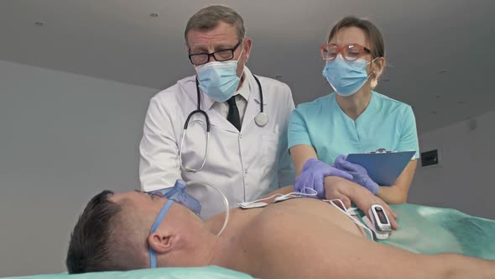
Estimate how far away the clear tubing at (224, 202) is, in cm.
127.2
